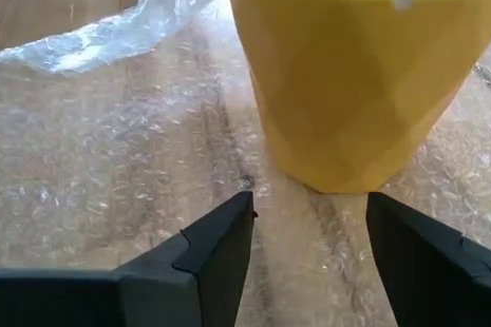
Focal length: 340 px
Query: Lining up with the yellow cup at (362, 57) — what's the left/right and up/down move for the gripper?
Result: right 11 millimeters, then up 48 millimeters
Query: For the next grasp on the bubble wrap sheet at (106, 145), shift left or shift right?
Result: left
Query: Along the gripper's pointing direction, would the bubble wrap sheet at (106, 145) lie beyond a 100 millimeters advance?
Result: no
